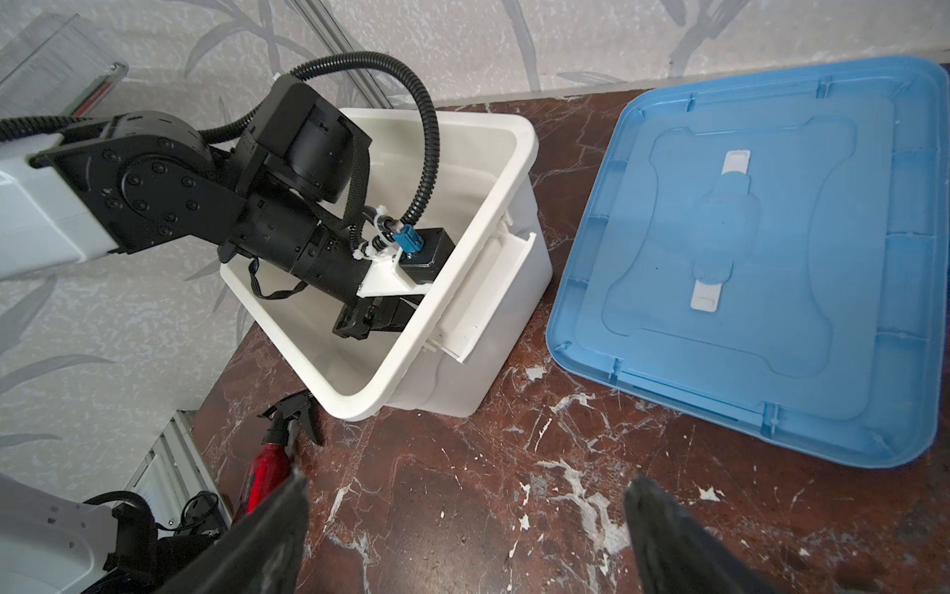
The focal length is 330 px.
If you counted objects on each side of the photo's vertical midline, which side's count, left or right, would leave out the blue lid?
left

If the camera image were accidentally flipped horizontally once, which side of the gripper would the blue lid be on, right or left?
left

